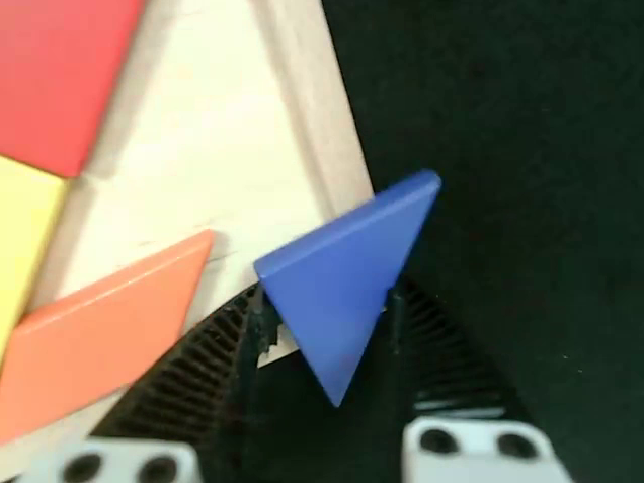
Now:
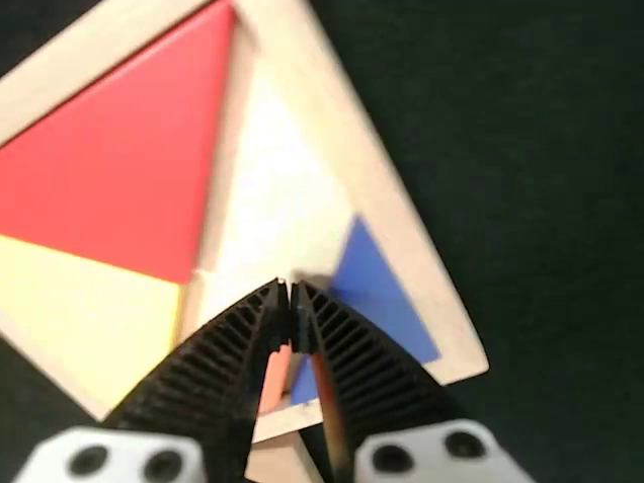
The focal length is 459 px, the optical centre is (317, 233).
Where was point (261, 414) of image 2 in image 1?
hidden
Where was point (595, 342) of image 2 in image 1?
[499, 293]
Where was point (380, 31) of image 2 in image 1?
out of view
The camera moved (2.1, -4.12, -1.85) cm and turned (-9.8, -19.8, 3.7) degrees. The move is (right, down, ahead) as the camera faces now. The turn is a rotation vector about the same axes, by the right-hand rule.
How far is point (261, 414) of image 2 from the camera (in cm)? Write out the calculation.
Same point in image 1: hidden, so can't triangulate
Depth ≈ 14.9 cm
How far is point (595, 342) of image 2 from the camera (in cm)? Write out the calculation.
Same point in image 1: (499, 293)
Lens distortion: small
With the camera's turn undone = (499, 293) rotated by (9.8, 19.8, -3.7) degrees = (722, 198)
Parallax in y = 198 − 342 = -144 px
Pixels from centre = 198 − 233 = -35 px
Depth = (focal length × move down − pixels from centre × move ahead) / parallax = (459 × (-4.12) − (-35) × (-1.85)) / (-144) = (-1891.08 − 64.75) / (-144) = -1955.83 / (-144) = 13.6 cm
